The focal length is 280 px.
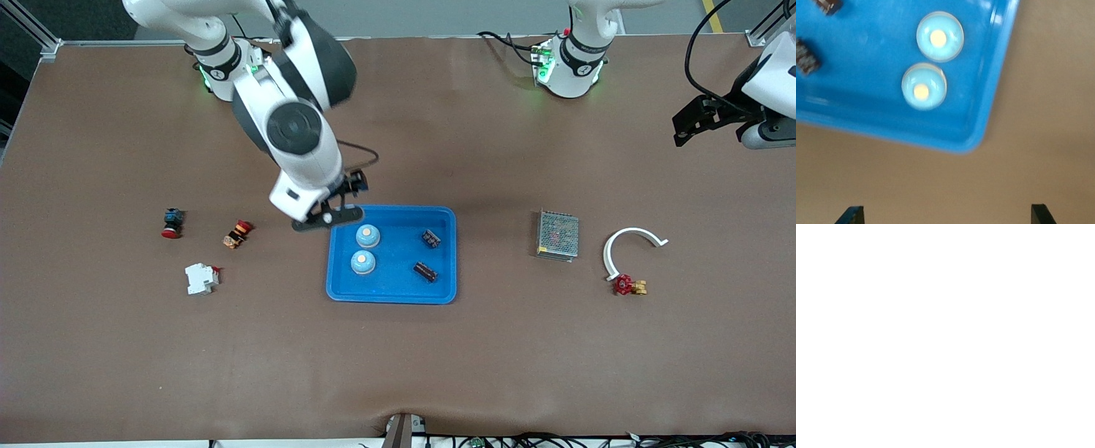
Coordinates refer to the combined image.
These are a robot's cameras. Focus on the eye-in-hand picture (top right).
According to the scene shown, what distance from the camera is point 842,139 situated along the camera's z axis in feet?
1.500

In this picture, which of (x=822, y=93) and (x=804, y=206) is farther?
(x=804, y=206)

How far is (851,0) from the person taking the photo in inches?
15.25

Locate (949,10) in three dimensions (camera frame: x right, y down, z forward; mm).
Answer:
(6, -139, 384)

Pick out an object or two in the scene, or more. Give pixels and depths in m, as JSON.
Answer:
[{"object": "tray", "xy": [870, 19], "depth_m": 0.394}]

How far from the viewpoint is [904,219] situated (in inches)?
19.63

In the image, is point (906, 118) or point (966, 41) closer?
point (966, 41)

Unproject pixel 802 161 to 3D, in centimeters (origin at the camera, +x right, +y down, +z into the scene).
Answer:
(-23.0, 8.0, 47.4)

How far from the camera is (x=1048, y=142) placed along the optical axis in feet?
1.435

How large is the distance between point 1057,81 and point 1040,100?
3.7 cm

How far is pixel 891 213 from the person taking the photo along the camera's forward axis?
0.496 metres

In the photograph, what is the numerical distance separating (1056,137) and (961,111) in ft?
0.511

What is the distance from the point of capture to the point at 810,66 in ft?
1.300

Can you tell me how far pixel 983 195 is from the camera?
1.558 ft

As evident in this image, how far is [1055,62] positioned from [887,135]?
0.266 m

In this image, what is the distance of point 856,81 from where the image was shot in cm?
42.3

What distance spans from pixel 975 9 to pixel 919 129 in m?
0.190

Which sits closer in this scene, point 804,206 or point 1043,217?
point 1043,217
